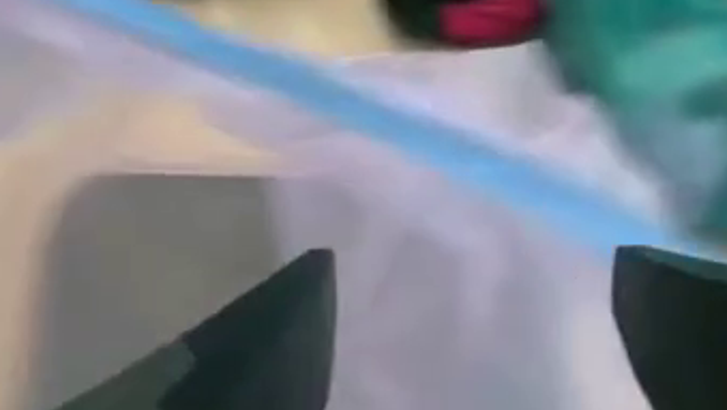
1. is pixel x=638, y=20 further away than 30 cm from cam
Yes
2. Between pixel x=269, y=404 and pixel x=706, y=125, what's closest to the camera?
pixel x=269, y=404
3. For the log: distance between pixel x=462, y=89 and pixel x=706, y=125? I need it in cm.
19.6
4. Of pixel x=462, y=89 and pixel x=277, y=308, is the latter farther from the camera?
No
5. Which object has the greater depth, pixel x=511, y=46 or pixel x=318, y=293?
pixel x=511, y=46
